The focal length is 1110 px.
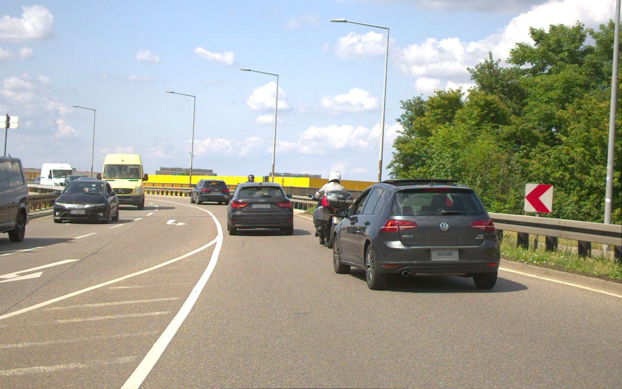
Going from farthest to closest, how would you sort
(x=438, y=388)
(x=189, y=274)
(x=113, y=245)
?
(x=113, y=245), (x=189, y=274), (x=438, y=388)

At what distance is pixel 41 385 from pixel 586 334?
5.53 meters

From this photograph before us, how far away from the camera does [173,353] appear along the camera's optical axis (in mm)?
9596

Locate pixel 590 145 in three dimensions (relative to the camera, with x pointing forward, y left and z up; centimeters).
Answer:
(3608, -914, 147)

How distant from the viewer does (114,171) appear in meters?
52.0

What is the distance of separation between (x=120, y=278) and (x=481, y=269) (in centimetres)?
564

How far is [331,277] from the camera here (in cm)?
1715

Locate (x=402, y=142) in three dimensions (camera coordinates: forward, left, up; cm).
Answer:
(5046, -426, 215)

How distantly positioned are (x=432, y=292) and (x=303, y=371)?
6.35m

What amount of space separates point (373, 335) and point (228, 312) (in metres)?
2.36

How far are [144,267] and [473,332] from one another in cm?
891

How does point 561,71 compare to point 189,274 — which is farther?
point 561,71

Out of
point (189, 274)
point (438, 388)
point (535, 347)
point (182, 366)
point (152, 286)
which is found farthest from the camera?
point (189, 274)

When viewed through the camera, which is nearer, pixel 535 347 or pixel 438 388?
pixel 438 388

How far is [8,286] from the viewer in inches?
604

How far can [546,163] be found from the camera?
3742cm

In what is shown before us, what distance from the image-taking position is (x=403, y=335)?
10907 millimetres

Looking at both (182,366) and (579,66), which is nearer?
(182,366)

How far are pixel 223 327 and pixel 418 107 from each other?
4114 centimetres

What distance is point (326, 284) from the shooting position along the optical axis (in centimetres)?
1590

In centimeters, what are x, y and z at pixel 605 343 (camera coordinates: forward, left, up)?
(1044, -279, -142)

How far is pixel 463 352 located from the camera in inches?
387

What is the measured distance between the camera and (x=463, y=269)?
13835 millimetres
